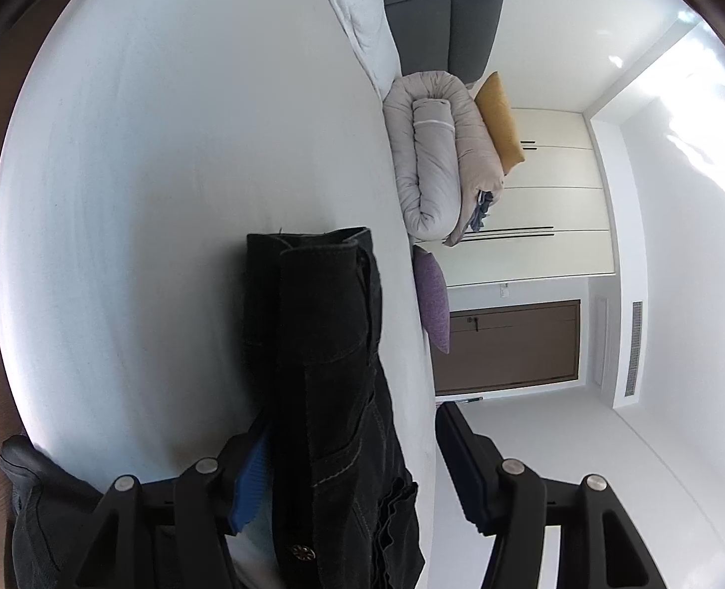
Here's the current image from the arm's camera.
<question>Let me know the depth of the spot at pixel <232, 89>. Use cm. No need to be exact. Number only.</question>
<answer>13</answer>
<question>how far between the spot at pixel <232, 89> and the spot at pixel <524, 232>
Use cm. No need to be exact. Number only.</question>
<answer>282</answer>
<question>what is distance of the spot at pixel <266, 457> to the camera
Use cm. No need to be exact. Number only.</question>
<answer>9</answer>
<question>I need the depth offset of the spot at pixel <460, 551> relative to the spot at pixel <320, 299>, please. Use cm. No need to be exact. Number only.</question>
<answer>118</answer>
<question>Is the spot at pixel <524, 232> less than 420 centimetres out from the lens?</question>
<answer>yes</answer>
